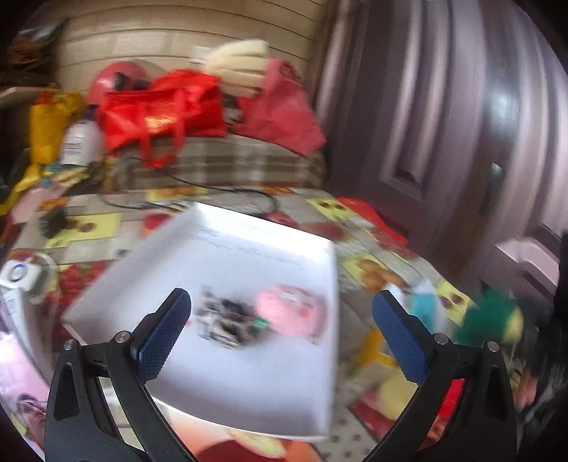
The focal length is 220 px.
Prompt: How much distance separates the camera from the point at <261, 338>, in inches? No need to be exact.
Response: 8

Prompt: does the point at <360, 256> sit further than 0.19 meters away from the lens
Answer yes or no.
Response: yes

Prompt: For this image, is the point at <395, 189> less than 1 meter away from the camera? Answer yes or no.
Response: yes

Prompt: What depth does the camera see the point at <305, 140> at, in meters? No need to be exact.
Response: 0.67

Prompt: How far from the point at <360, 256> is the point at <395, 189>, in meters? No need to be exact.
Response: 0.50

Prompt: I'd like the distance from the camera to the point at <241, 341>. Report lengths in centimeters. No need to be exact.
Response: 18

